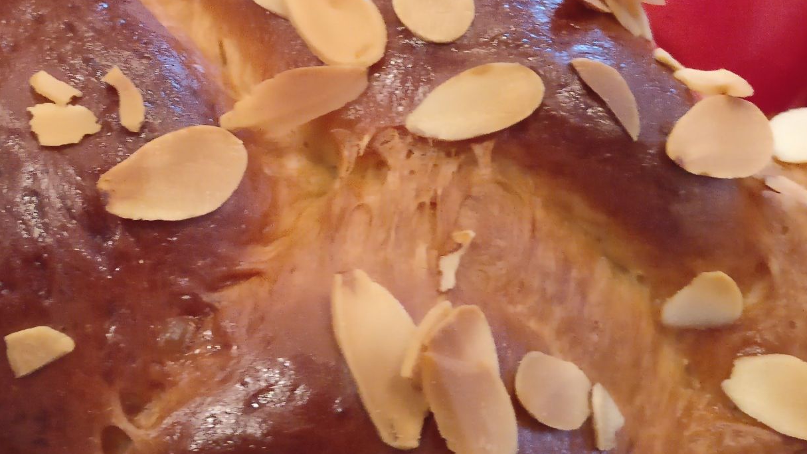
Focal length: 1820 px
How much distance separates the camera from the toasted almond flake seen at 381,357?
22.4 centimetres
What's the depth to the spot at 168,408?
22.6 centimetres
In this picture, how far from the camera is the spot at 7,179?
23.3 centimetres
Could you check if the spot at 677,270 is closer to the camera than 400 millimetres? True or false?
True
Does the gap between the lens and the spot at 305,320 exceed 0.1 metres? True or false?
True
